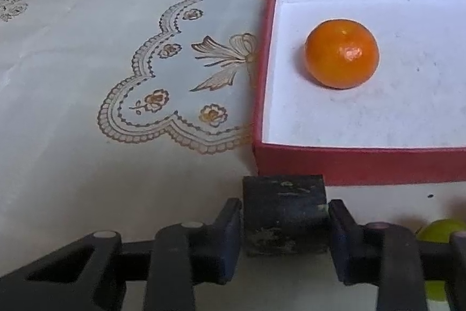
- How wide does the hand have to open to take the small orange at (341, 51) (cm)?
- About 4 centimetres, judging by the image.
